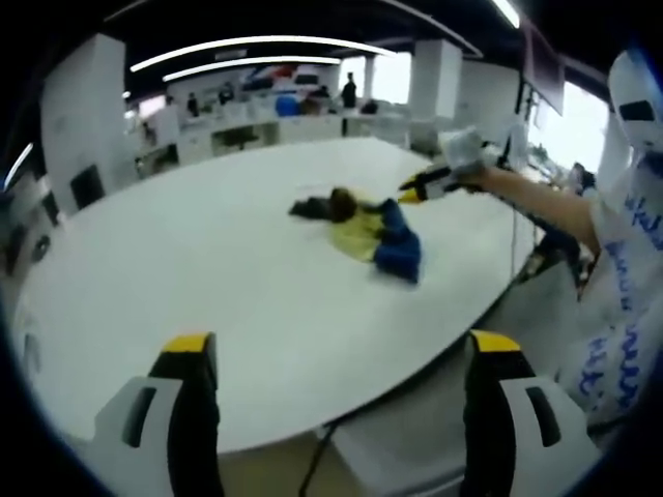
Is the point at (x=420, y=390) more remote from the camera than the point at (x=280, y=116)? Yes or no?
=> No.
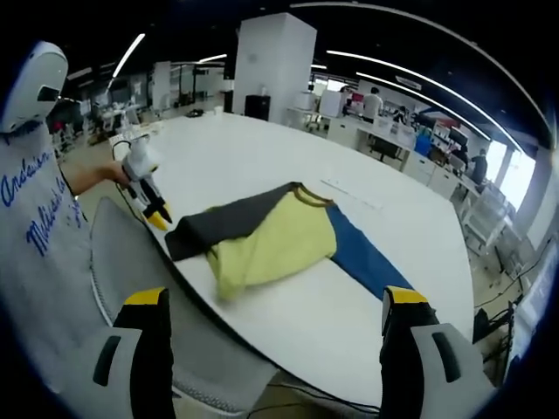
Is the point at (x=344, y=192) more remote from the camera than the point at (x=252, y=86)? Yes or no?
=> No.
